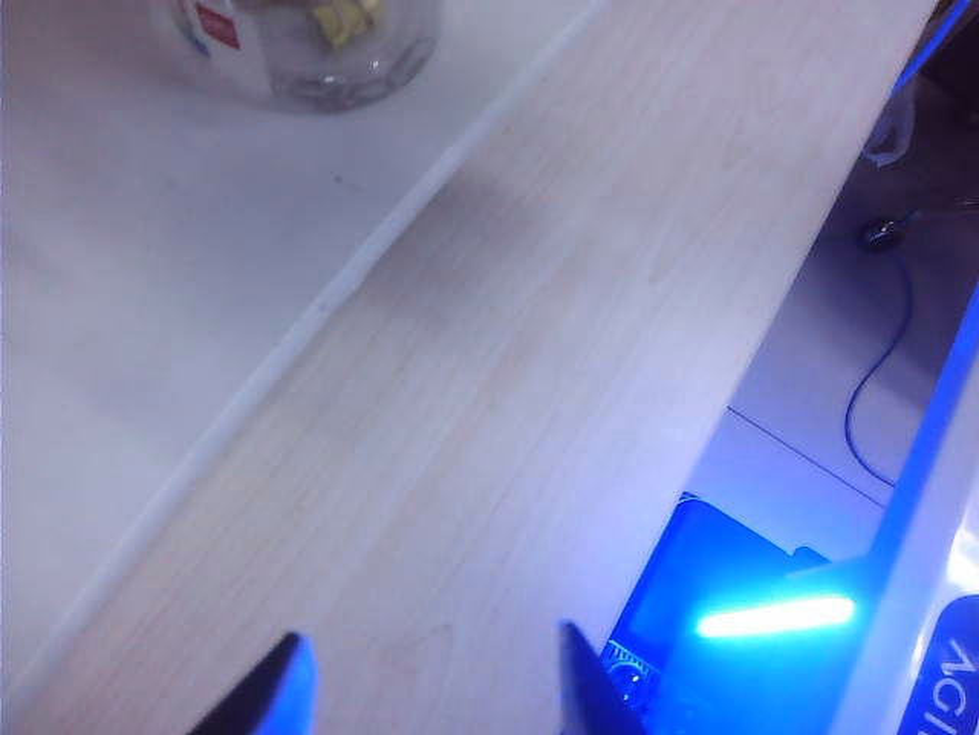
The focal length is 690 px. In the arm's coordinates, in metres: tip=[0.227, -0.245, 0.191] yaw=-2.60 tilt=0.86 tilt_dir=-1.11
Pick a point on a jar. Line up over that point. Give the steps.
Jar: at (321, 54)
Spot straight below the gripper: (428, 631)
Error right in the image ≈ -0.052 m
Error up in the image ≈ 0.202 m
Image right, in the arm's axes = (cos(yaw), sin(yaw)) = (cos(-2.60), sin(-2.60)) = (-0.857, -0.516)
Image up, in the arm's axes = (-sin(yaw), cos(yaw)) = (0.516, -0.857)
Move = error right * image right + error up * image up = -0.052 * (-0.857, -0.516) + 0.202 * (0.516, -0.857) = (0.149, -0.146) m
Target = tip + move = (0.227, -0.245) + (0.149, -0.146) = (0.376, -0.391) m
Distance to move = sqrt(0.149^2 + (-0.146)^2) = 0.209 m
Already lined up (within 0.02 m)? 0.209 >= 0.02, so no
